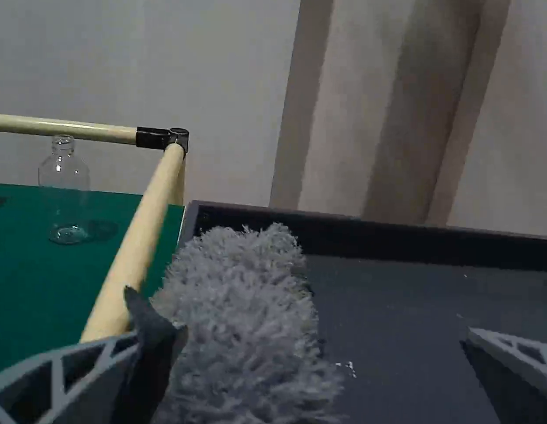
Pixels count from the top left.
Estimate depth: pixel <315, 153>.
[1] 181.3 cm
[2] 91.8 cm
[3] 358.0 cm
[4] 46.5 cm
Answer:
[1] 181.3 cm
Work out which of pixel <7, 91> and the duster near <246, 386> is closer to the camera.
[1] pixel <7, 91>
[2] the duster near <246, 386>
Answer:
[2] the duster near <246, 386>
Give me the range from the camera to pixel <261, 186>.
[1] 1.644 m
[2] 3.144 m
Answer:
[1] 1.644 m
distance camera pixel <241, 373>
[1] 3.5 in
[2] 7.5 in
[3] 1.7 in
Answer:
[2] 7.5 in
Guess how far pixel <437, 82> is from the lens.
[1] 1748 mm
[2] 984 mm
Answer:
[1] 1748 mm
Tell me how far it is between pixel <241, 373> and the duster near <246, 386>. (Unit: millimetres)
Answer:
8 mm
